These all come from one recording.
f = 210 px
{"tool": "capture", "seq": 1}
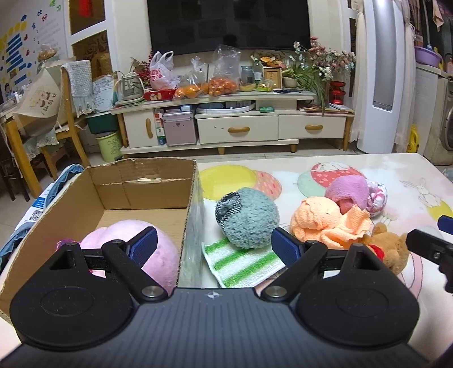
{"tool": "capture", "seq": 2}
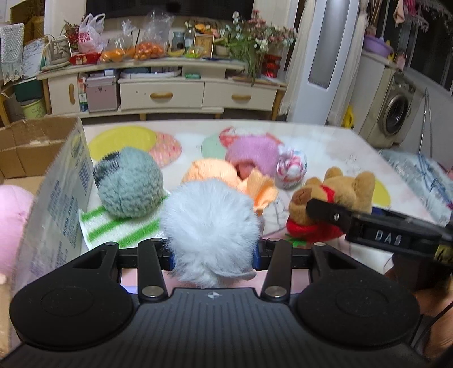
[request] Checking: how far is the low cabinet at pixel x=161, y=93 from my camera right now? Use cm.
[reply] 109.1 centimeters
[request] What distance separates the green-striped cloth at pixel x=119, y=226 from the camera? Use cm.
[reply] 21.1 centimeters
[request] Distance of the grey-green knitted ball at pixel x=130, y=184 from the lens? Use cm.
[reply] 20.5 centimeters
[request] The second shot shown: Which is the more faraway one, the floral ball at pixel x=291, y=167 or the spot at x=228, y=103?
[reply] the spot at x=228, y=103
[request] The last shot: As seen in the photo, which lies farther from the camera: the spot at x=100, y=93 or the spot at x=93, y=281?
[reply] the spot at x=100, y=93
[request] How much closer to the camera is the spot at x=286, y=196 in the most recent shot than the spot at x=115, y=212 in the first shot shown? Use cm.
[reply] 8.2 centimeters
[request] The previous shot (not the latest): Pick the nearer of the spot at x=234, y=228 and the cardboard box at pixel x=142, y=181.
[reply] the spot at x=234, y=228
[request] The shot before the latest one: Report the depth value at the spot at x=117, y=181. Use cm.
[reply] 35.0 centimeters
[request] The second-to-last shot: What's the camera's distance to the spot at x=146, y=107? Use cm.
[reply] 119.3 centimeters
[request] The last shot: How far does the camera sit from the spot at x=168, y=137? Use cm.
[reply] 38.2 centimeters
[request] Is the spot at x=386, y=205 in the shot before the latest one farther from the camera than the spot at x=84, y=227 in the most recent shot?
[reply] yes
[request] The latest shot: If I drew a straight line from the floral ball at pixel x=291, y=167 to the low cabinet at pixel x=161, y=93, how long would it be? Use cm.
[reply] 104.6 centimeters
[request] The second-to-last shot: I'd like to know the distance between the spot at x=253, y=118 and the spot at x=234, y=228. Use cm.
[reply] 107.4 centimeters
